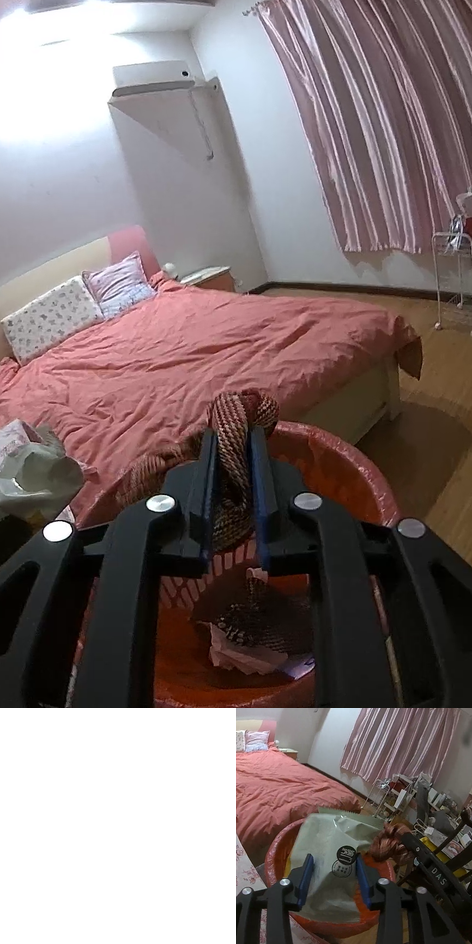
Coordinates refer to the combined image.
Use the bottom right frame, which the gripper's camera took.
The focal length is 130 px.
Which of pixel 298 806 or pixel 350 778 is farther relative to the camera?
pixel 350 778

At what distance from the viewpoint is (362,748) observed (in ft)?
6.908

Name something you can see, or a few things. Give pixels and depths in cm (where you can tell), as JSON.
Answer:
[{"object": "red-lined trash bin", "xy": [271, 855], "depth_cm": 19.2}, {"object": "rope", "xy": [388, 844]}, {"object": "pale green snack wrapper", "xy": [331, 840], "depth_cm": 12.2}]

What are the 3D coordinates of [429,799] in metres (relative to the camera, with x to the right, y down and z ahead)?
(1.132, -0.390, 1.693)

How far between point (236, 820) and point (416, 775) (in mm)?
2258

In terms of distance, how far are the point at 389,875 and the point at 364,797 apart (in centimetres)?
233.0

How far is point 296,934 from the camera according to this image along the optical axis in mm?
112

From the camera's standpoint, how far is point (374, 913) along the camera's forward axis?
0.655 ft

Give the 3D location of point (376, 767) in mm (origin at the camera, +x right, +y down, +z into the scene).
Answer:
(418, -1008, 2107)

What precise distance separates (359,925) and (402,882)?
0.862m

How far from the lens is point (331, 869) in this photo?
10.3 cm

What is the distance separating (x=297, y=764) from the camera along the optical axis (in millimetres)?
1348

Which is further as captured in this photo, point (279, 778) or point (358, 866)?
point (279, 778)

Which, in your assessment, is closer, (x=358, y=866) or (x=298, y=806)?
(x=358, y=866)

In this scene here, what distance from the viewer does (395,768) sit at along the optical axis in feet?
6.527

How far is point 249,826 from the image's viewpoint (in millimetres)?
466

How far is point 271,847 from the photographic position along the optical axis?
206 mm

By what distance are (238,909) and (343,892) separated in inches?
3.36
